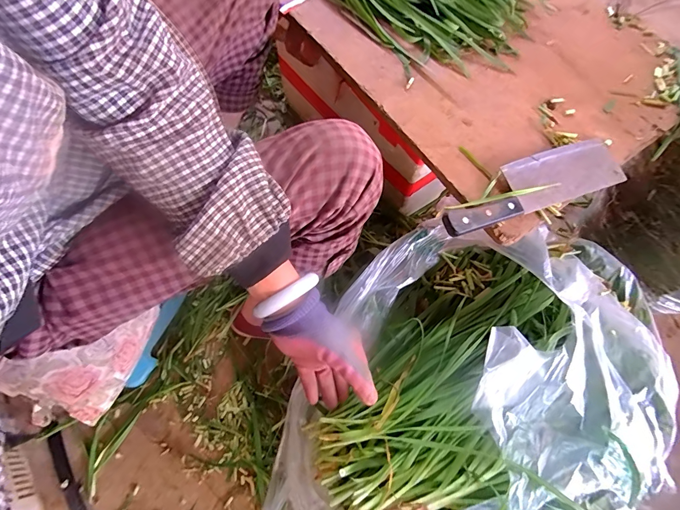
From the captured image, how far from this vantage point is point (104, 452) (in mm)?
640

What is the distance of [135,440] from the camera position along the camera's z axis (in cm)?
64.4

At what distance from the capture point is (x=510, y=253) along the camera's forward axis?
49.8cm

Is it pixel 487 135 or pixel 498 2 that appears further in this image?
pixel 498 2

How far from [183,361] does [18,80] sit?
1.993ft

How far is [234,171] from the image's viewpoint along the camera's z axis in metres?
0.297

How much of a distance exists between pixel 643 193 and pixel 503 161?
0.338 m

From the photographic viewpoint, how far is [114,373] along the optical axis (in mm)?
454

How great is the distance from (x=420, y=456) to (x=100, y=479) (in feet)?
1.948

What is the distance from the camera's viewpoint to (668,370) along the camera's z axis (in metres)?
0.437

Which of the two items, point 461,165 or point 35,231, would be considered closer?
point 35,231

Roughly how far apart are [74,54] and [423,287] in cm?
48.7

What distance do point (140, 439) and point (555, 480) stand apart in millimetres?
661

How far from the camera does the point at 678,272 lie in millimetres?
592

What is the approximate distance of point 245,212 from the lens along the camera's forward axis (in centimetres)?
30.3

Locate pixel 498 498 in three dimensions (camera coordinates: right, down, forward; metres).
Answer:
(0.158, 0.243, 0.350)

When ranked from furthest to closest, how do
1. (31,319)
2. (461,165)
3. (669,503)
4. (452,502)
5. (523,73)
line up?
(669,503) > (523,73) > (461,165) > (452,502) > (31,319)

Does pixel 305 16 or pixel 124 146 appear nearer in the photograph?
pixel 124 146

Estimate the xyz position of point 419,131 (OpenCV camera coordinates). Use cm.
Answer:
(10.6, -16.5, 46.9)

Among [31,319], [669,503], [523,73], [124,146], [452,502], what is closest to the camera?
[124,146]

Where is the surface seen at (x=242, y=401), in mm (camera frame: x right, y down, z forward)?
(-186, 280, 671)

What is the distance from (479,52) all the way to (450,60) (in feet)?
0.164

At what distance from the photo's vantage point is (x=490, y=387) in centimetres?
38.4
